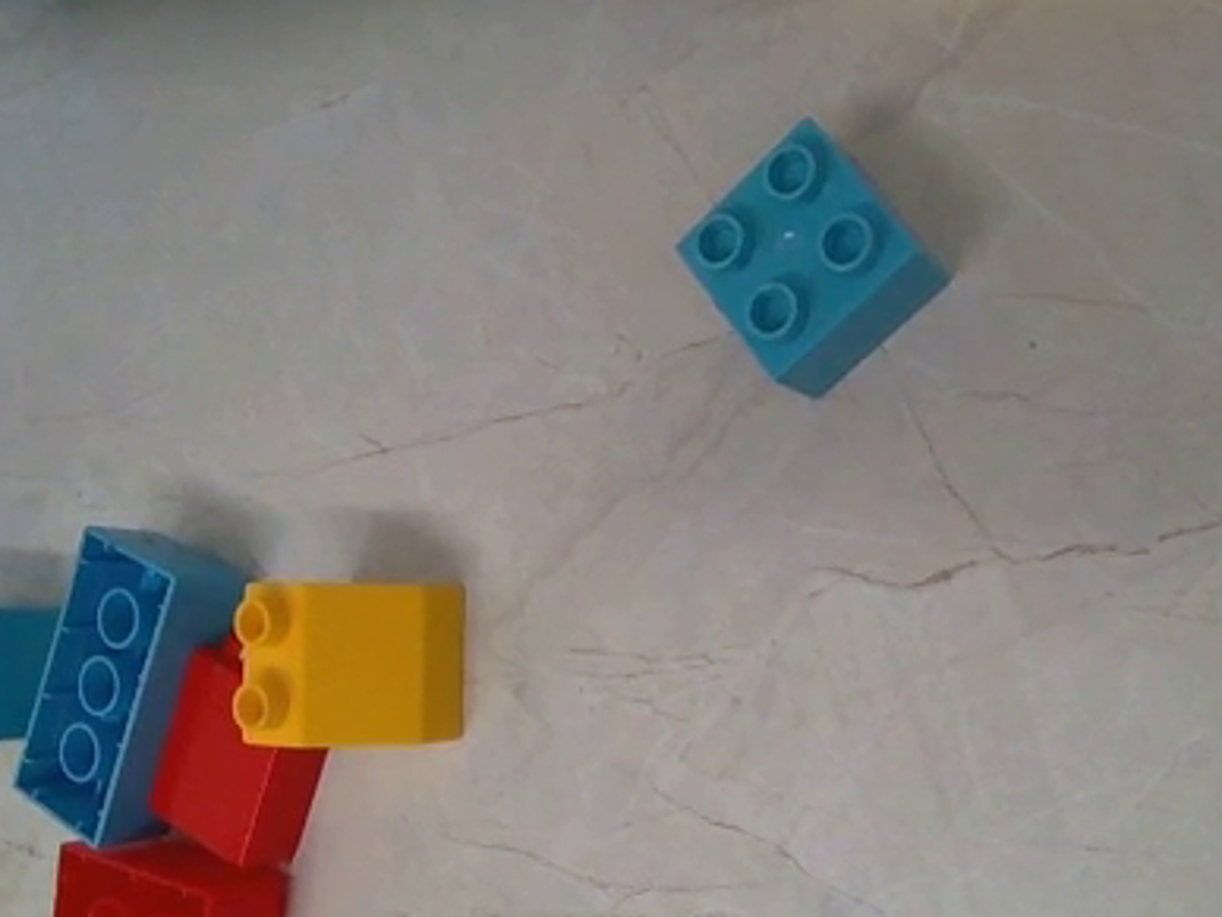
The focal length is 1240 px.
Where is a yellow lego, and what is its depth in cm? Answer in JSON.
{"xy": [351, 663], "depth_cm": 23.8}
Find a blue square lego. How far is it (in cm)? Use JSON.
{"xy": [804, 256], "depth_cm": 20.1}
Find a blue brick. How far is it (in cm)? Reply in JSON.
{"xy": [152, 600], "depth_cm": 26.7}
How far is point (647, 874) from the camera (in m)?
0.234
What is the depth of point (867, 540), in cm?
21.6
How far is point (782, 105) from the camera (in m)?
0.226
